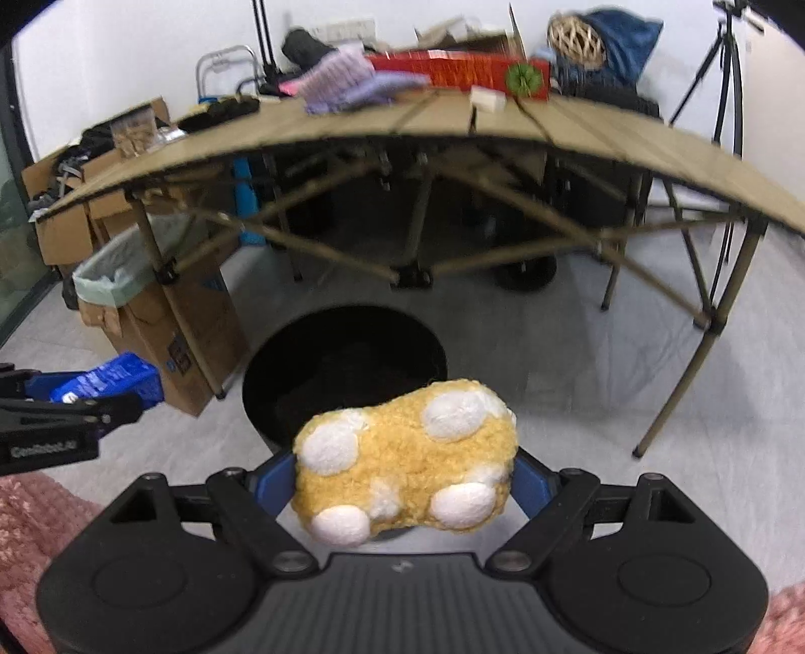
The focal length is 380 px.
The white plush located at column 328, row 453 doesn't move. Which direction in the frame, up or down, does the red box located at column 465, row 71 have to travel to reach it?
Down
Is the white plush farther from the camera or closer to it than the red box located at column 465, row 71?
Closer
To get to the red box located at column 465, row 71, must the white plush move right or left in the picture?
Right
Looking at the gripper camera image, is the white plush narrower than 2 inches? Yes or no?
Yes
